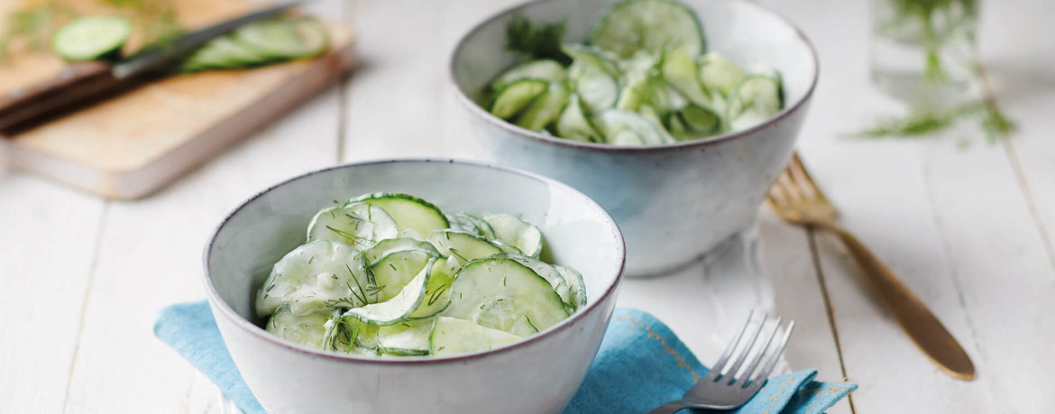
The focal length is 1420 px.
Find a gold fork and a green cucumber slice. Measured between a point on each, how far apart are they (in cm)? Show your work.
Gold fork: at (881, 279), depth ≈ 62.3 cm
Green cucumber slice: at (503, 296), depth ≈ 48.1 cm
Difference in the image plane ≈ 16.3 cm
Depth difference = 62.3 - 48.1 = 14.2 cm
Total distance = √(difference in the image plane² + depth difference²) = √(16.3² + 14.2²) = 21.6 cm
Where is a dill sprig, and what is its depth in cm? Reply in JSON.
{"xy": [940, 121], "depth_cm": 78.8}
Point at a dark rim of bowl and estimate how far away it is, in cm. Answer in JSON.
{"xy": [423, 358], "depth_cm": 43.6}
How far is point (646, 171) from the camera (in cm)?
56.9
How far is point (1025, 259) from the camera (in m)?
0.660
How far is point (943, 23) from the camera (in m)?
0.803
